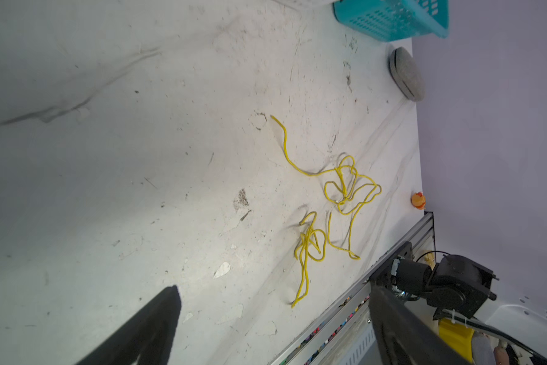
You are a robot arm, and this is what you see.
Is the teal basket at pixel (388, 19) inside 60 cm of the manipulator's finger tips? Yep
